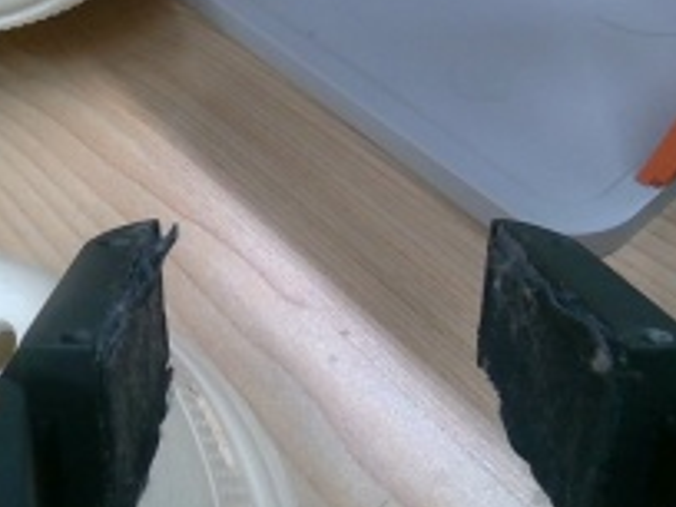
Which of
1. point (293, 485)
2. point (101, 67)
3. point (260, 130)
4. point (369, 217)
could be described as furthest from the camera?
point (101, 67)

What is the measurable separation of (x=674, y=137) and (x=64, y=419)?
0.162 metres

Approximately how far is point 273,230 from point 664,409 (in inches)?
5.73

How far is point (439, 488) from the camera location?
16.6 cm

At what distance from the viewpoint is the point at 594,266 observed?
8.9cm

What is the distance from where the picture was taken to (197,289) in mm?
201

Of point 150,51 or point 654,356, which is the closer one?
point 654,356

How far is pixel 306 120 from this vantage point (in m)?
0.231

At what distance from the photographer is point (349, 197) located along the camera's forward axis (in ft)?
0.698

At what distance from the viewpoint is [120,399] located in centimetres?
7.5

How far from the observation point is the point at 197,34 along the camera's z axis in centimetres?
26.0

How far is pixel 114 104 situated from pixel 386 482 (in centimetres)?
15.8

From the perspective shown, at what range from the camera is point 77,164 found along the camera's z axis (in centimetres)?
23.3

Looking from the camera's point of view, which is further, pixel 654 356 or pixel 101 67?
pixel 101 67

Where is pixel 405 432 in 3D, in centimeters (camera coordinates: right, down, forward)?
(1.6, 4.2, 17.4)

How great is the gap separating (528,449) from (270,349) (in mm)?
104

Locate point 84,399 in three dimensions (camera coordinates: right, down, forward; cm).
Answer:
(-2.5, 1.4, 7.0)

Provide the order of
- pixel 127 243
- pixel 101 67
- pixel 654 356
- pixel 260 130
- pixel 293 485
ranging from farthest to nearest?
pixel 101 67 → pixel 260 130 → pixel 293 485 → pixel 127 243 → pixel 654 356

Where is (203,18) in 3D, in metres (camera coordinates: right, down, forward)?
(-0.051, -0.088, 0.265)

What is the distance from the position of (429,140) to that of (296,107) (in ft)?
0.165

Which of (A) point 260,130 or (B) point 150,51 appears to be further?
(B) point 150,51

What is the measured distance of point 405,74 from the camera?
0.223 metres
